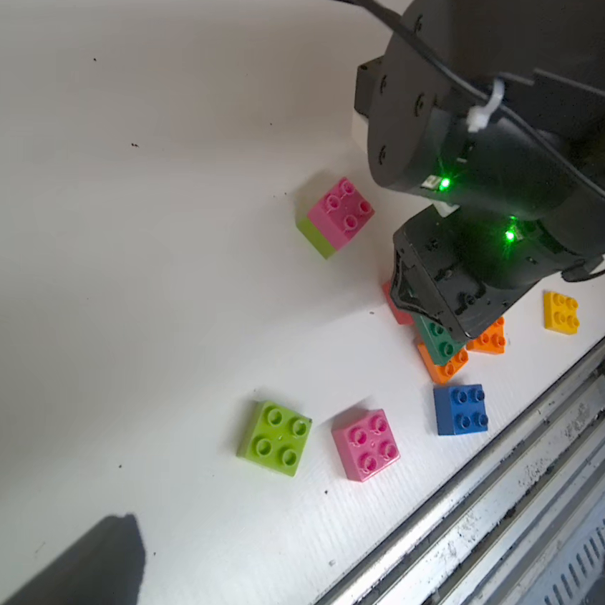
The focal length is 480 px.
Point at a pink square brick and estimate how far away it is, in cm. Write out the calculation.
Location: (364, 439)
Opposite edges: (340, 457), (392, 435)
Apparent size = sqrt((392 - 340)^2 + (457 - 435)^2) = 56 px
True size: about 3.5 cm
Depth = focal length * true size / apparent size = 480 * 3.5 / 56 = 30.0 cm
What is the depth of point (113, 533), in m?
0.086
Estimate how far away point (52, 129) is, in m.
0.275
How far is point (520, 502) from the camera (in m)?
0.370
